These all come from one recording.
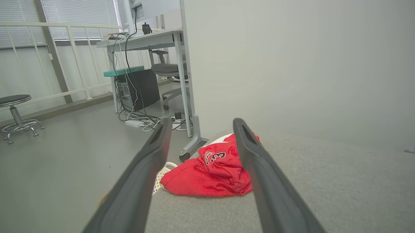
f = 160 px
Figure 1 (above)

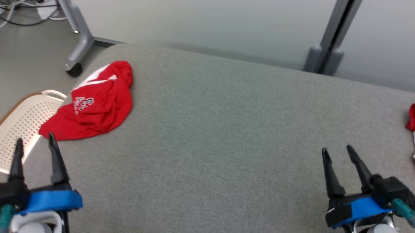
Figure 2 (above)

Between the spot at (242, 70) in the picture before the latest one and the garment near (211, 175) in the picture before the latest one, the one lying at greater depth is the spot at (242, 70) in the picture before the latest one.
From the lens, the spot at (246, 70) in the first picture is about 30.3 in away.
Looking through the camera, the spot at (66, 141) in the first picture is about 64.4 in away.
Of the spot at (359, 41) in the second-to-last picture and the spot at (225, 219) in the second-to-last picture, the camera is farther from the spot at (359, 41) in the second-to-last picture.
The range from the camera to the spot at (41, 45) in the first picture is 79.6 in.
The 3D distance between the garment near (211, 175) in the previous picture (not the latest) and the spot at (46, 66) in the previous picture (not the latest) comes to 117.6 in.
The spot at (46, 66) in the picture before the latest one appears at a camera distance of 83.1 in.
